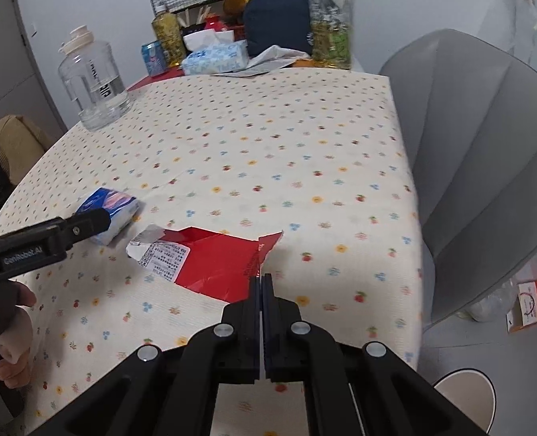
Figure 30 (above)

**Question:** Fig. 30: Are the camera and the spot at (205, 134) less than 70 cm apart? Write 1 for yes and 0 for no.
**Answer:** 1

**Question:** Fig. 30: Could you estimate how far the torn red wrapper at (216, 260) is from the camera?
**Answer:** Approximately 15.9 cm.

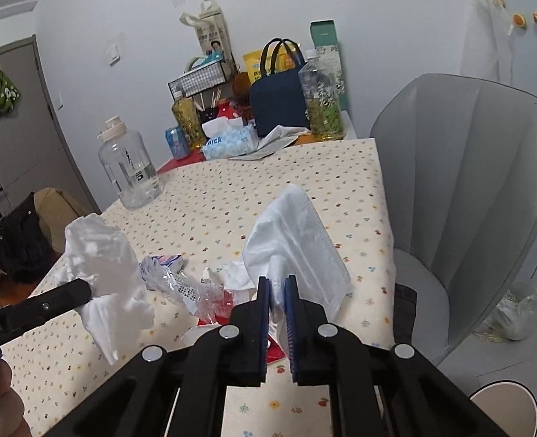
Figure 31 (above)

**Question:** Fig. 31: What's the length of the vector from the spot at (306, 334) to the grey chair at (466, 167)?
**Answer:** Approximately 52.2 cm.

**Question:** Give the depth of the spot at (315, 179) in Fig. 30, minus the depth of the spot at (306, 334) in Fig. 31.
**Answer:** 13.9 cm.

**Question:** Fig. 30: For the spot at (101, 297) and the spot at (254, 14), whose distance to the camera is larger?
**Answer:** The spot at (254, 14).

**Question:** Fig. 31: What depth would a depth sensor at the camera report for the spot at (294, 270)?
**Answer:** Approximately 14.2 cm.

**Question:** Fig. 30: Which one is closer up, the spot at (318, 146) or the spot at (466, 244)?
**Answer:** The spot at (318, 146).

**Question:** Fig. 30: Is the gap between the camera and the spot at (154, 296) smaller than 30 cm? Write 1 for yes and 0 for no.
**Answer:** 1

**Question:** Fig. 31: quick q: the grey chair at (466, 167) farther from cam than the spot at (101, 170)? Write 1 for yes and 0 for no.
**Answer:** 0

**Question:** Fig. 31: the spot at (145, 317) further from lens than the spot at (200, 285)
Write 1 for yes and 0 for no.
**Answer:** 0

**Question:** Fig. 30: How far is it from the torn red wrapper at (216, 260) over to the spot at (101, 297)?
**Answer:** Approximately 10.7 cm.

